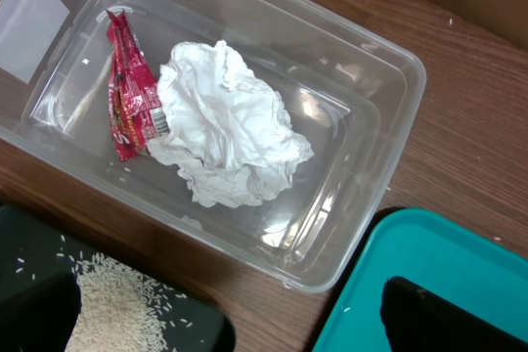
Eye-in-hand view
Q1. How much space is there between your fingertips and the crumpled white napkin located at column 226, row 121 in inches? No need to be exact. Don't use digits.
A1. eight inches

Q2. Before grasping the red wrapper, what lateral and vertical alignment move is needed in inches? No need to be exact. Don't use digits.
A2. left: four inches / up: one inch

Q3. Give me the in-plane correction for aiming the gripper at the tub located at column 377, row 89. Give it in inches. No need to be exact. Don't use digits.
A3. right: five inches / up: one inch

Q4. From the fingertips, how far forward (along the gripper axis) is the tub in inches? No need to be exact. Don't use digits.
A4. nine inches

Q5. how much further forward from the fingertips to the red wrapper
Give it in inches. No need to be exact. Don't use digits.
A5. nine inches

